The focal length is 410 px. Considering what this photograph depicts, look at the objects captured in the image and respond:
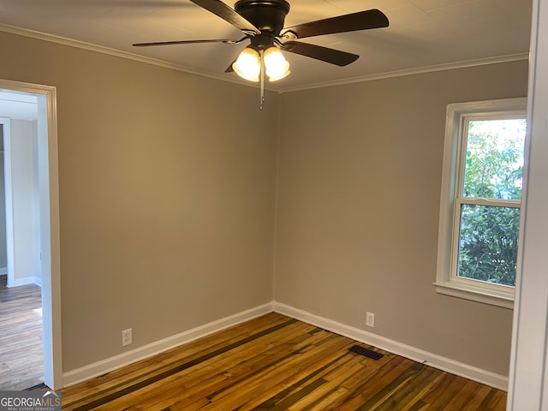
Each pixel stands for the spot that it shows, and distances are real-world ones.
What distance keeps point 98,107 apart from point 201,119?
925 millimetres

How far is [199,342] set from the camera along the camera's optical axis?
3748 mm

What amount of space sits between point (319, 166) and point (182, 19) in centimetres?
212

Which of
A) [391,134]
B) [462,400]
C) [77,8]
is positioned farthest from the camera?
[391,134]

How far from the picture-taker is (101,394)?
2869 millimetres

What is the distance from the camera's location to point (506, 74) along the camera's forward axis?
9.61 feet

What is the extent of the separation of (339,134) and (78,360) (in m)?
2.86

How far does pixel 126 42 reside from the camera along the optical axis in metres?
2.78

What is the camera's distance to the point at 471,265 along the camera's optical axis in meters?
3.30

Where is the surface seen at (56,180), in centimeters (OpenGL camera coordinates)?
(-147, 17, -278)

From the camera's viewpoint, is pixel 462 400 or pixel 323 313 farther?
pixel 323 313

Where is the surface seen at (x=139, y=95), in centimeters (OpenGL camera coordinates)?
(-104, 85, -319)

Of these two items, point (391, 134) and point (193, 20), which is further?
point (391, 134)

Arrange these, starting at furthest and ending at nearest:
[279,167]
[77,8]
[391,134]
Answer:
[279,167] → [391,134] → [77,8]

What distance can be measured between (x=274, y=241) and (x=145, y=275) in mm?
1536

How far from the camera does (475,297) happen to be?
316cm

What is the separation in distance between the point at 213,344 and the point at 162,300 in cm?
63

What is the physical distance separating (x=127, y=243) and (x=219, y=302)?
1.18 meters

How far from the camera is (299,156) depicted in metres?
4.21

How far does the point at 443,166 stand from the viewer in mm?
3246

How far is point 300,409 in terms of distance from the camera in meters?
2.78

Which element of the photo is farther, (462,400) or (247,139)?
(247,139)

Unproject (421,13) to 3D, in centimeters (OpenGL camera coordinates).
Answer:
(75, 98, -210)
